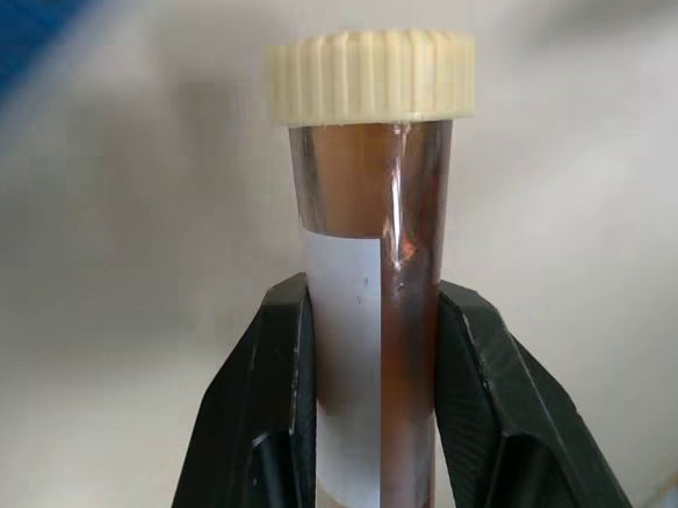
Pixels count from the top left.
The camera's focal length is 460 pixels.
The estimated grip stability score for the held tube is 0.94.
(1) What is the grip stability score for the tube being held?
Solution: The grip stability score for the held tube is 0.94.
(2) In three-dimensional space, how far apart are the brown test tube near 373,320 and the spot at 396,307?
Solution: 0.004 m.
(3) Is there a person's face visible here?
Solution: No
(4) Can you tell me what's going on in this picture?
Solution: Two black gripper fingers are holding a brownish tube with a ridged cream cap and a white label against a pale, blurry background.
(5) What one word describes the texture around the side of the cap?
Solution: Ridged
